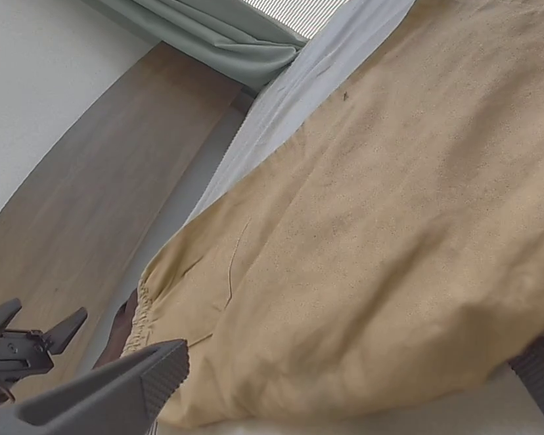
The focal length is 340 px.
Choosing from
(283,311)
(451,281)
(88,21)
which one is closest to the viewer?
(451,281)

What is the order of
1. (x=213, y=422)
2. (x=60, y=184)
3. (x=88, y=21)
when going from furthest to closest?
1. (x=88, y=21)
2. (x=60, y=184)
3. (x=213, y=422)

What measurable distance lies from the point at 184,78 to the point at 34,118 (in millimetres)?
561

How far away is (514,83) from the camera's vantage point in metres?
0.088

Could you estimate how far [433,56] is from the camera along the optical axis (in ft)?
0.536

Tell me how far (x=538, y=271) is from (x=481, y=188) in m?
0.031

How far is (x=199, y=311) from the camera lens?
267mm

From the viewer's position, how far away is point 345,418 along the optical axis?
0.111 metres

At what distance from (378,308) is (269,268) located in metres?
0.084

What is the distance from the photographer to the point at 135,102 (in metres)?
1.156

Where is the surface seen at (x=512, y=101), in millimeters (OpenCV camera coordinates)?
(76, -36, 87)

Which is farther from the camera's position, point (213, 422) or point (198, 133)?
point (198, 133)

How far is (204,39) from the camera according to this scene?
3.735ft

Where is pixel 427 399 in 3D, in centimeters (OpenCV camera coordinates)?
(4.1, 5.2, 8.3)

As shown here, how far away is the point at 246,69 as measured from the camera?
1.176 m

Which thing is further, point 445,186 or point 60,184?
point 60,184

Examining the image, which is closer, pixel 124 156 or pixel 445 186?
pixel 445 186

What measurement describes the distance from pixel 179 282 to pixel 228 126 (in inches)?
39.80

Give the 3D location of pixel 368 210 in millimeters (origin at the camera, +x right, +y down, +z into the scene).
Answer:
(38, -2, 131)

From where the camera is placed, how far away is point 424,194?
101mm

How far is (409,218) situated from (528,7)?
0.360 feet

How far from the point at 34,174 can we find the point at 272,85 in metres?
0.813

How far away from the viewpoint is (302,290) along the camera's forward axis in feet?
0.459
